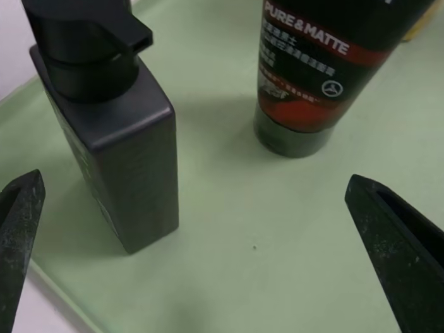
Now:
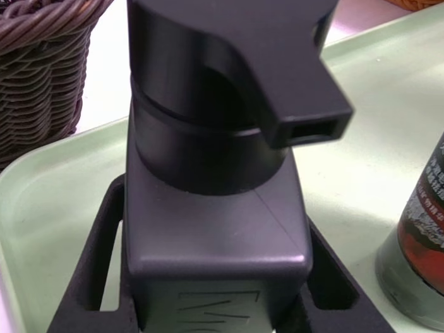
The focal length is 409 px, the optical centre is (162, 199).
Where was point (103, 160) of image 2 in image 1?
[31, 115]
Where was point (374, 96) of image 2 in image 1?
[227, 0]
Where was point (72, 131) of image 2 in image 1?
out of view
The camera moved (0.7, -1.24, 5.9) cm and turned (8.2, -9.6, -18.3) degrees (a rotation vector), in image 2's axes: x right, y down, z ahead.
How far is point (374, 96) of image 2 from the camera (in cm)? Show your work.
Same point in image 1: (227, 0)
Lens distortion: small
Corrected for the turn = (227, 0) rotated by (-8.2, 9.6, 18.3) degrees = (344, 100)
Shift in x = 344 - 374 = -30 px
Pixels from centre = 344 - 162 = 182 px
Depth = (focal length * move right - pixels from centre * move ahead) / shift = (409 * 0.7 - 182 * 5.9) / (-30) = (286.3 - 1073.8) / (-30) = -787.5 / (-30) = 26.2 cm
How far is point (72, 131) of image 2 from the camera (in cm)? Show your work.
Same point in image 1: out of view, so can't triangulate
Depth: about 24.5 cm
